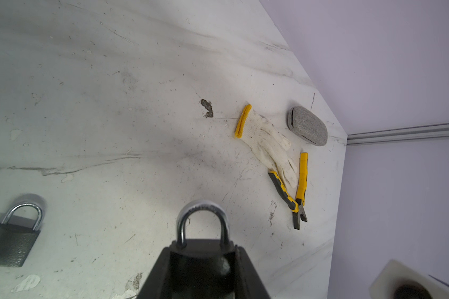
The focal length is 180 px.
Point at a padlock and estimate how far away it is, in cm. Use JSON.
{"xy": [202, 259], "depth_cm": 8.2}
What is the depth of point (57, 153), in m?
0.182
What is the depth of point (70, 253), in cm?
18.5
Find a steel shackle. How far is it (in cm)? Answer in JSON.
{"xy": [198, 205], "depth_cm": 8.6}
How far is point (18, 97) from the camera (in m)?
0.167
